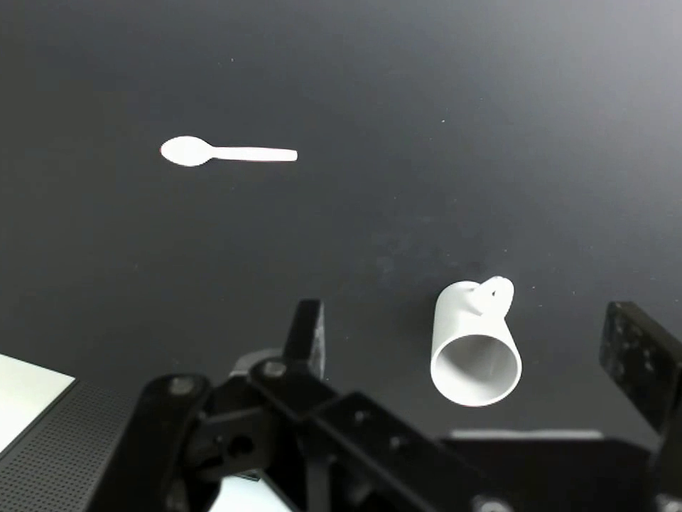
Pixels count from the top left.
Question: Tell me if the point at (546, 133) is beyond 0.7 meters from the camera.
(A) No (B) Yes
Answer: (A) No

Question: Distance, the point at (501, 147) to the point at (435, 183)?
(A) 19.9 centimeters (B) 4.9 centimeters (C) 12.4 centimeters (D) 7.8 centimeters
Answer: (D) 7.8 centimeters

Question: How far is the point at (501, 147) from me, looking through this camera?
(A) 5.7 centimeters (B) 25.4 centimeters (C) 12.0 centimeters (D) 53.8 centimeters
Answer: (D) 53.8 centimeters

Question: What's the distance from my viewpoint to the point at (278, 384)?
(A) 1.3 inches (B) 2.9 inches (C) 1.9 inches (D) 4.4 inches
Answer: (D) 4.4 inches

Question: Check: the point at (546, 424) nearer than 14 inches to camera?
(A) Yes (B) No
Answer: (B) No

